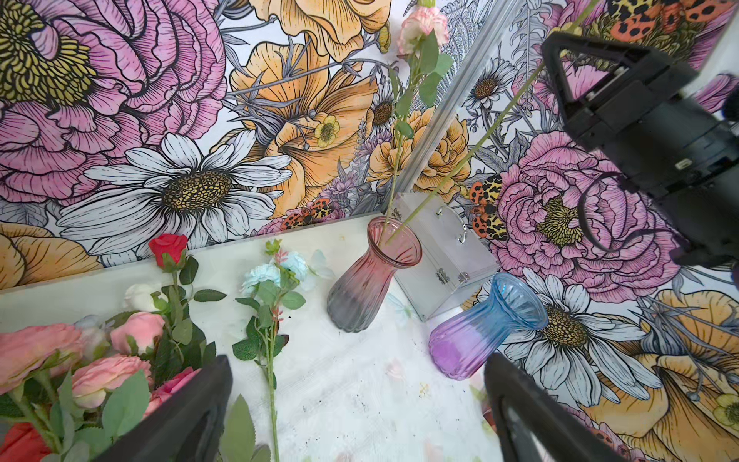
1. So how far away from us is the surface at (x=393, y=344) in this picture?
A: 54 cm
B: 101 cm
A
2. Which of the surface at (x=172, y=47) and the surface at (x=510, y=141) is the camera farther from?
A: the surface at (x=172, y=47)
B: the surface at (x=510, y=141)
B
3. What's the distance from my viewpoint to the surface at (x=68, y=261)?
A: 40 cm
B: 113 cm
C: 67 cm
A
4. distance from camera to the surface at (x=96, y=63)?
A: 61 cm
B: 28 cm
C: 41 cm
B
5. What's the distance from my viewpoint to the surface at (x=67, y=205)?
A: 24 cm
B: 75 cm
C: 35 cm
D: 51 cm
C
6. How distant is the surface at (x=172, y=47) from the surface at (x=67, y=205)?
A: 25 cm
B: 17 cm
A
